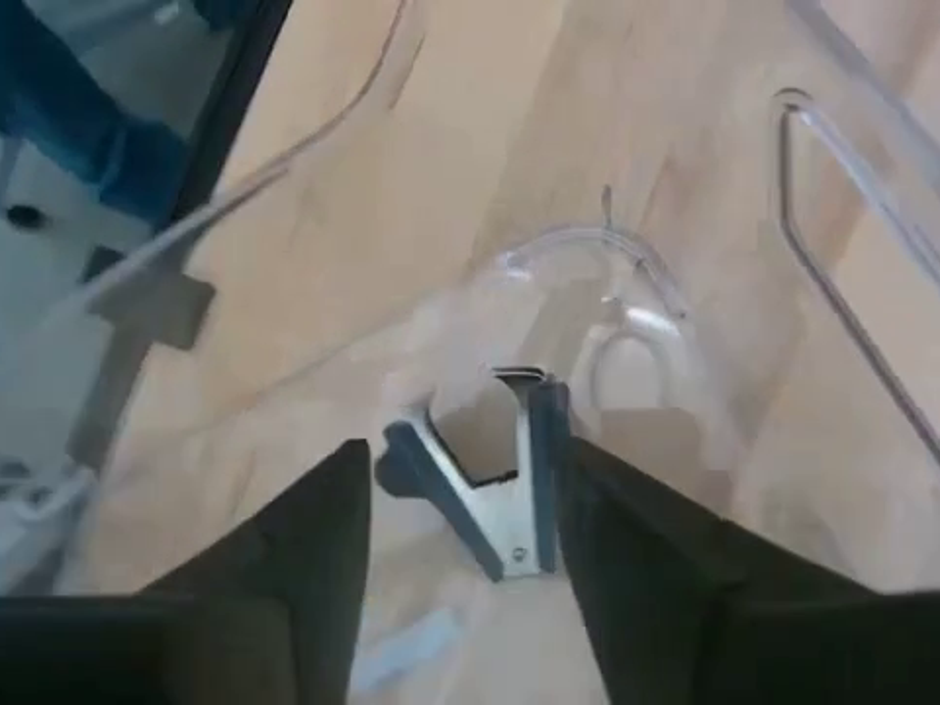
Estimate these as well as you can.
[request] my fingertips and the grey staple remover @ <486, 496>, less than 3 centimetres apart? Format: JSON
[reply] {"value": false}
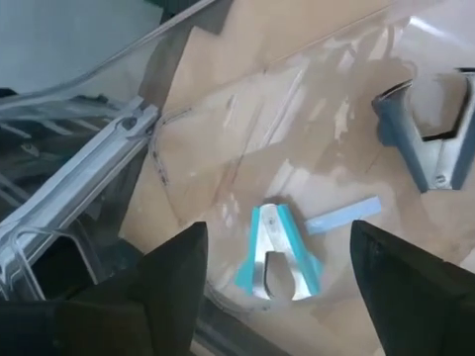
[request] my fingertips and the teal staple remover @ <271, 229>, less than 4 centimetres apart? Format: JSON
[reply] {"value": false}
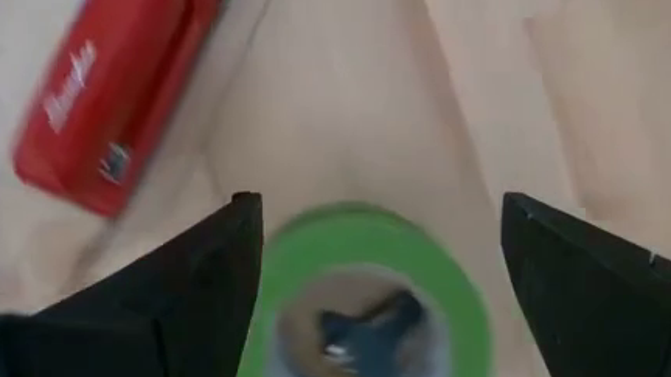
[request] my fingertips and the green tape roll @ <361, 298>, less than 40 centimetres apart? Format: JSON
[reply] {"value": true}
